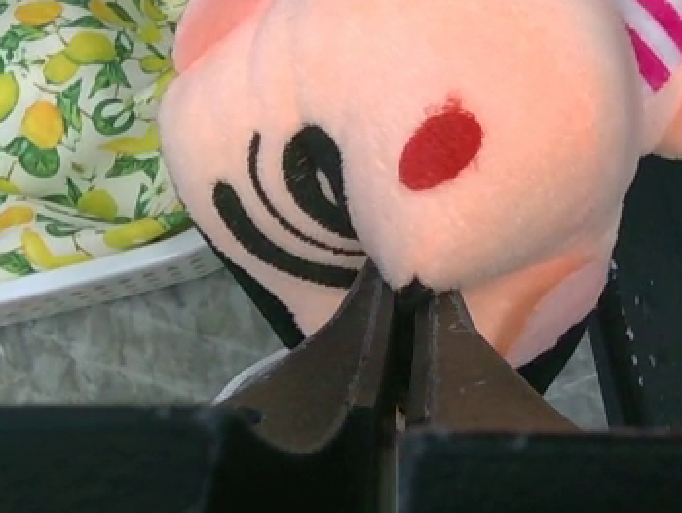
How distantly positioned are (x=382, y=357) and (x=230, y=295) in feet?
1.07

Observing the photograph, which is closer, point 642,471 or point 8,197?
point 642,471

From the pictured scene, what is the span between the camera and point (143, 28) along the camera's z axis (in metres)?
0.42

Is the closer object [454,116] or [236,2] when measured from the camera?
[454,116]

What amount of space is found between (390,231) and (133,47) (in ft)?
1.05

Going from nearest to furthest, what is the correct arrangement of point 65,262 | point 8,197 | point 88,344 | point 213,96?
1. point 213,96
2. point 65,262
3. point 8,197
4. point 88,344

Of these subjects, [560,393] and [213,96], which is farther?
[560,393]

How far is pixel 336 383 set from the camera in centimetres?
8.9

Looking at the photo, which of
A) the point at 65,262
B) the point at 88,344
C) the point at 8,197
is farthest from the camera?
the point at 88,344

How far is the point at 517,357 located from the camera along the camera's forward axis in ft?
0.47

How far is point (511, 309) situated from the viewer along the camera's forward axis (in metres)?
0.13

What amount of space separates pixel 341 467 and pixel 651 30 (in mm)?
125

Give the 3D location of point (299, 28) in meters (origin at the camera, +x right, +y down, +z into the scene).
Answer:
(-0.007, -0.040, 0.135)

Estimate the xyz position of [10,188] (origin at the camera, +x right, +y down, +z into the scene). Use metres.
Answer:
(-0.155, -0.033, 0.384)

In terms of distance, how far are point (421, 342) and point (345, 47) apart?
0.06 meters

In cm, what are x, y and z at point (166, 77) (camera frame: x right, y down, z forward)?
(-8.3, -8.7, 37.7)

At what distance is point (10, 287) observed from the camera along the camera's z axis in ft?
1.10

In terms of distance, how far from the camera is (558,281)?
137mm

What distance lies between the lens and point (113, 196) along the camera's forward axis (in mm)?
394

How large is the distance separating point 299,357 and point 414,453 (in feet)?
0.21

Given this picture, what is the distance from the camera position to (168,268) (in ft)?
1.23

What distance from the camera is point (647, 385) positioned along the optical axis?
14.70 inches

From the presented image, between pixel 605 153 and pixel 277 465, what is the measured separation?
9.9cm
